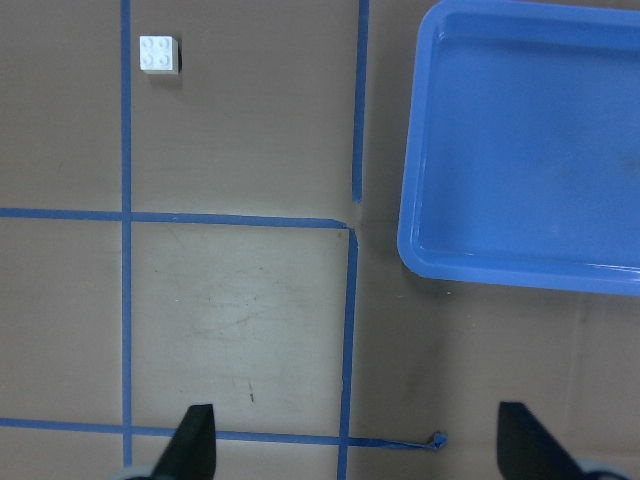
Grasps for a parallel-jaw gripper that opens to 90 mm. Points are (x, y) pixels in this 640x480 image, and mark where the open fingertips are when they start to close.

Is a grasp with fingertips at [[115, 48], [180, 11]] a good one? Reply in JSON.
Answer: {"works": false, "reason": "slips"}

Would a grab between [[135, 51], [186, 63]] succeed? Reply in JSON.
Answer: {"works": true}

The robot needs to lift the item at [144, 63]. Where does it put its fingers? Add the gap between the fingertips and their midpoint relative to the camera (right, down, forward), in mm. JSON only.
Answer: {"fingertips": [[135, 56], [187, 57]], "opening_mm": 53, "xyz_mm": [-162, -187, 466]}

